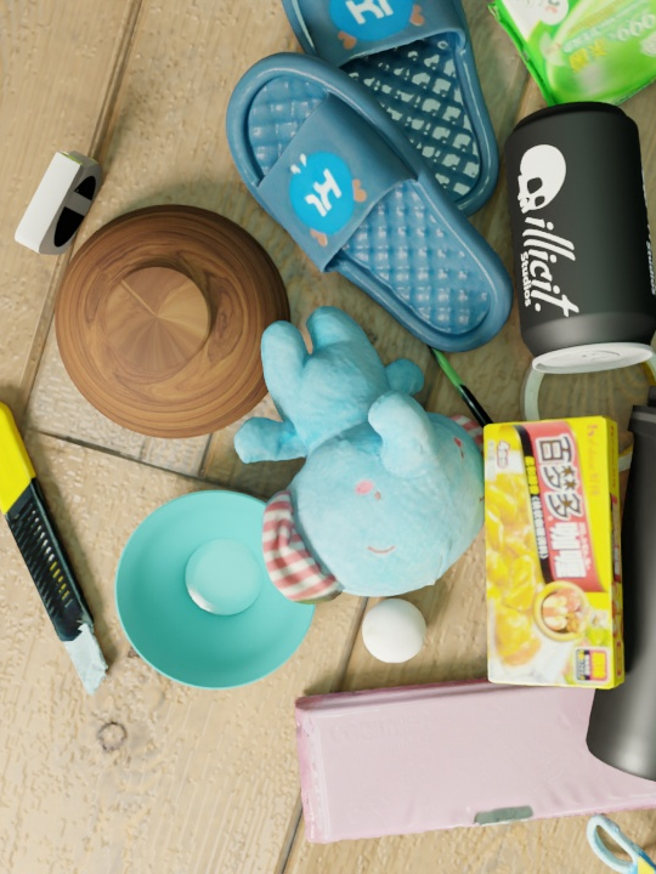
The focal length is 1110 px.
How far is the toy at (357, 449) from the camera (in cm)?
65.9
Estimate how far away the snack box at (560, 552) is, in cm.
64.3
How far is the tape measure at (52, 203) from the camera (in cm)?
66.9
